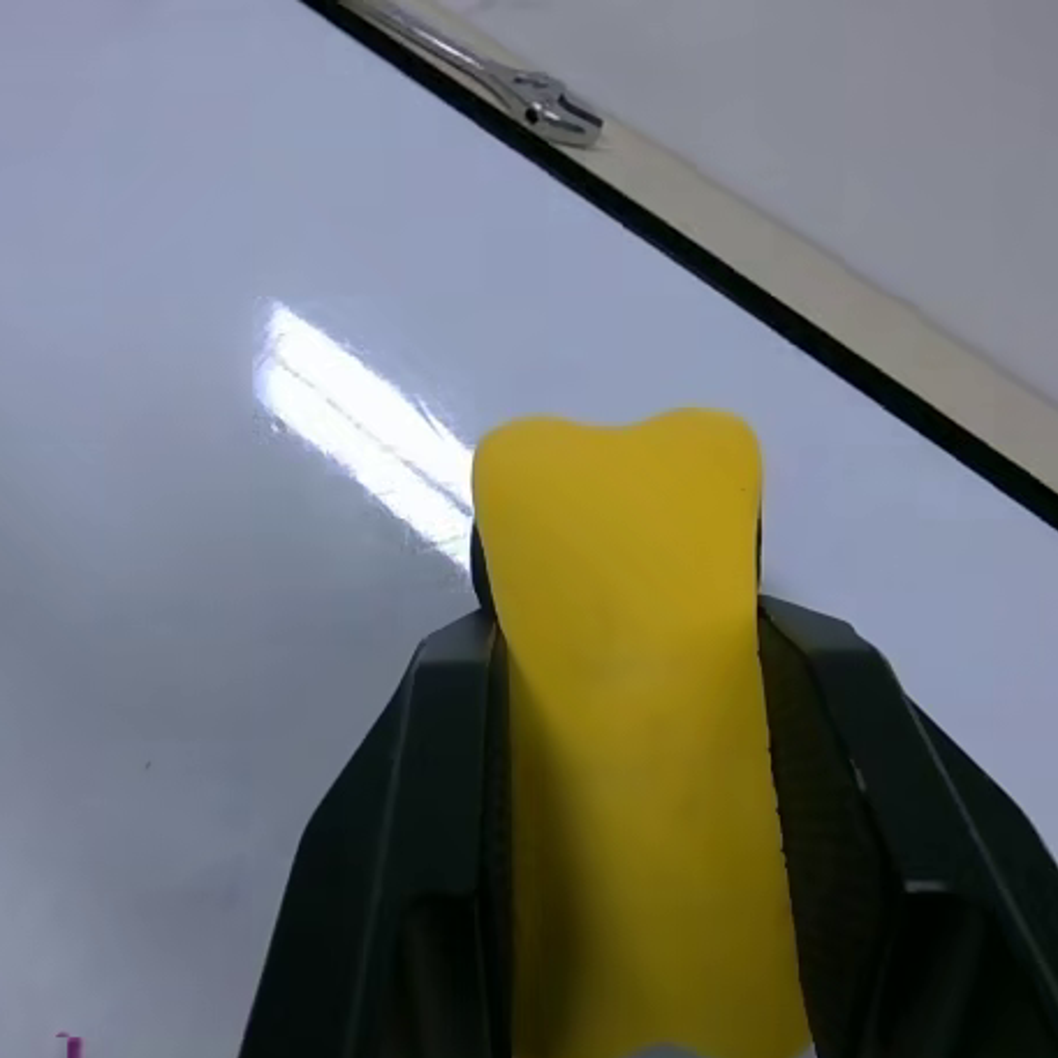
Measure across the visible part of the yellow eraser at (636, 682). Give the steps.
Physical size ≈ 6.1 cm
Opposite edges: (619, 427), (662, 1044)
Size in the image = sqrt((662 - 619)^2 + (1044 - 427)^2) = 618 px
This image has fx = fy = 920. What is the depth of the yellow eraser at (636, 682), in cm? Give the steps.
Distance = focal length * physical size / size in the image = 920 * 6.1 / 618 = 9.1 cm
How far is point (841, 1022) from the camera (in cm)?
7.0
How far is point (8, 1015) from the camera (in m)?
0.114
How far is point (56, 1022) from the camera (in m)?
0.114
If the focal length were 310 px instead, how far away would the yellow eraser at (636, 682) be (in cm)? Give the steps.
Distance = focal length * physical size / size in the image = 310 * 6.1 / 618 = 3.1 cm
